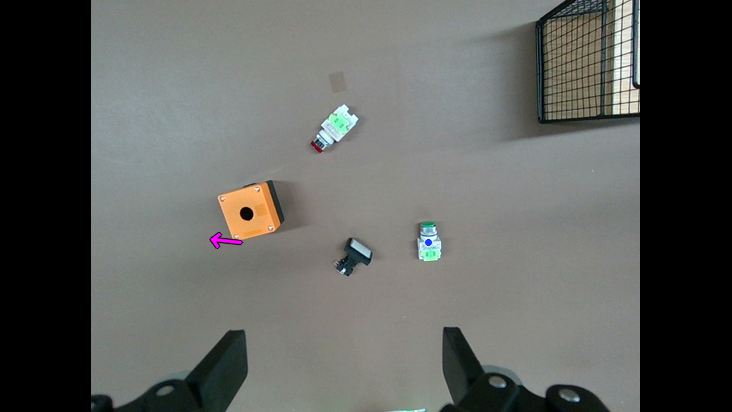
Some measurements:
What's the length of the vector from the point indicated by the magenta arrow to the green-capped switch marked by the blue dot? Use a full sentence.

The 3D distance between the point indicated by the magenta arrow and the green-capped switch marked by the blue dot comes to 15.1 inches.

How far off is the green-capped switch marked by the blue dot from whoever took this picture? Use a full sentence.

Judging by eye, the green-capped switch marked by the blue dot is 22.5 inches from the camera.

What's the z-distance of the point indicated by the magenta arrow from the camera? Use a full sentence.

In camera coordinates, the point indicated by the magenta arrow has a depth of 23.5 inches.

